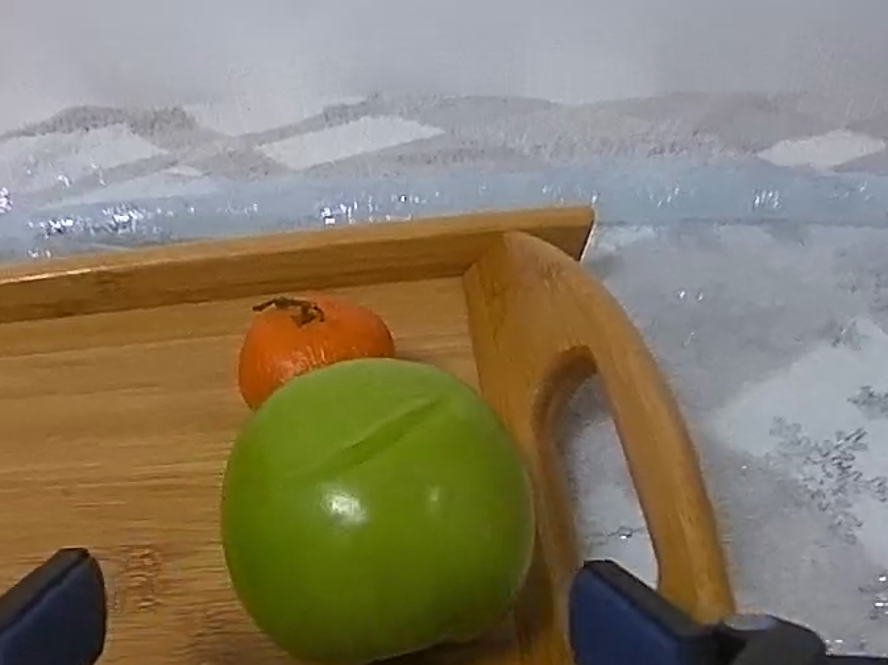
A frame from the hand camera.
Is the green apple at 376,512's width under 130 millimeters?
Yep
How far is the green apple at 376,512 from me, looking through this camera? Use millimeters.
154 millimeters, roughly.
